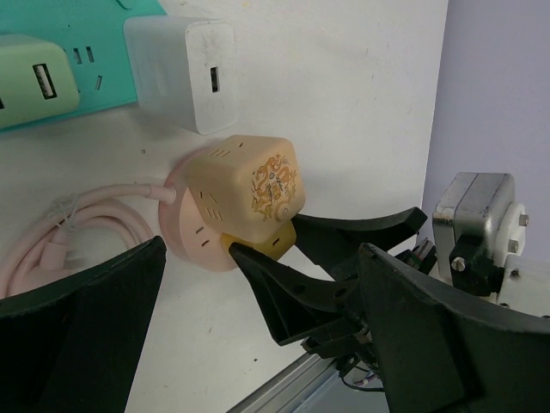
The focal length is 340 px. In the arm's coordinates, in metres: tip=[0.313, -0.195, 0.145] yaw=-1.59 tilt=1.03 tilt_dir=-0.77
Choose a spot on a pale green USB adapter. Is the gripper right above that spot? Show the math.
Pale green USB adapter: pixel (39, 89)
Spot straight below the gripper: (122, 206)
Gap right in the picture ≈ -0.063 m
Gap up in the picture ≈ 0.065 m
Picture right, in the arm's axes = (cos(yaw), sin(yaw)) = (cos(-1.59), sin(-1.59)) = (-0.019, -1.000)
Picture up, in the arm's axes = (-sin(yaw), cos(yaw)) = (1.000, -0.019)
Move = gap right × picture right + gap up × picture up = -0.063 × (-0.019, -1.000) + 0.065 × (1.000, -0.019) = (0.066, 0.062) m
New position = tip + move = (0.313, -0.195) + (0.066, 0.062) = (0.379, -0.133) m
Distance to move = √(0.066² + 0.062²) = 0.091 m
Lined up (within 0.02 m)? 0.091 ≥ 0.02, so no
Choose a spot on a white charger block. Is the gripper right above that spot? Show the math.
White charger block: pixel (182, 56)
Spot straight below the gripper: (122, 206)
Gap right in the picture ≈ -0.006 m (measured parallel to the ground, though from here the point appears right of the landing spot)
Gap up in the picture ≈ 0.085 m
Picture right, in the arm's axes = (cos(yaw), sin(yaw)) = (cos(-1.59), sin(-1.59)) = (-0.019, -1.000)
Picture up, in the arm's axes = (-sin(yaw), cos(yaw)) = (1.000, -0.019)
Move = gap right × picture right + gap up × picture up = -0.006 × (-0.019, -1.000) + 0.085 × (1.000, -0.019) = (0.085, 0.004) m
New position = tip + move = (0.313, -0.195) + (0.085, 0.004) = (0.398, -0.191) m
Distance to move = √(0.085² + 0.004²) = 0.085 m
Lined up (within 0.02 m)? 0.085 ≥ 0.02, so no
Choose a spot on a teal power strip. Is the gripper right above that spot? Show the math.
Teal power strip: pixel (84, 26)
Spot straight below the gripper: (122, 206)
Gap right in the picture ≈ -0.030 m
Gap up in the picture ≈ 0.102 m
Picture right, in the arm's axes = (cos(yaw), sin(yaw)) = (cos(-1.59), sin(-1.59)) = (-0.019, -1.000)
Picture up, in the arm's axes = (-sin(yaw), cos(yaw)) = (1.000, -0.019)
Move = gap right × picture right + gap up × picture up = -0.030 × (-0.019, -1.000) + 0.102 × (1.000, -0.019) = (0.103, 0.028) m
New position = tip + move = (0.313, -0.195) + (0.103, 0.028) = (0.416, -0.167) m
Distance to move = √(0.103² + 0.028²) = 0.107 m
Lined up (within 0.02 m)? 0.107 ≥ 0.02, so no
